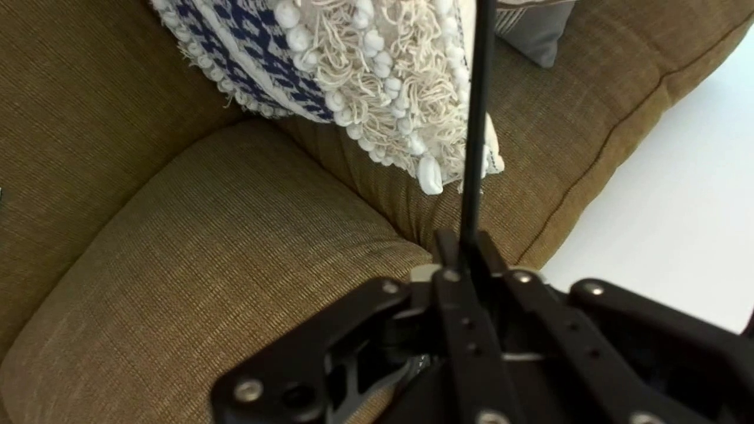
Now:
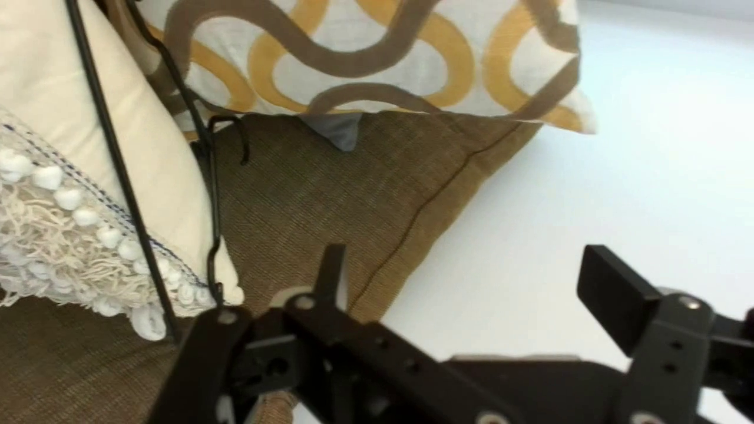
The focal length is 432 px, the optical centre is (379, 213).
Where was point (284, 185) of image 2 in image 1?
[490, 96]
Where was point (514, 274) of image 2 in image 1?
out of view
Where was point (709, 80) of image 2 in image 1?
out of view
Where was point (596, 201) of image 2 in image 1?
out of view
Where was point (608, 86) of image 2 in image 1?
out of view
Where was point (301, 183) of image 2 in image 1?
[505, 95]
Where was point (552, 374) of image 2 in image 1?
on the gripper
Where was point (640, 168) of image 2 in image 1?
out of view
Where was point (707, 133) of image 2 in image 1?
out of view
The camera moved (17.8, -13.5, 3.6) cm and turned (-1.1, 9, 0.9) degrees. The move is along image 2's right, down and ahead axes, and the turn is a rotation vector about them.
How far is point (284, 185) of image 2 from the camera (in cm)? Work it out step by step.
Match in image 1: (490, 96)
Lens distortion: small
Without the rotation = (490, 96) rotated by (1.1, -9, -0.9) degrees = (418, 89)
Parallax in x = 418 − 284 = 134 px
Pixels from centre = 418 − 379 = 39 px
Depth = (focal length × move right − pixels from centre × move ahead) ÷ parallax = (432 × 17.8 − 39 × 3.6) ÷ 134 = (7689.6 − 140.4) ÷ 134 = 7549.2 ÷ 134 = 56.3 cm
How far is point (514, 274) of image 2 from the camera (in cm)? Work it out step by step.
Match in image 1: out of view, so can't triangulate
Depth by eye ≈ 59.0 cm
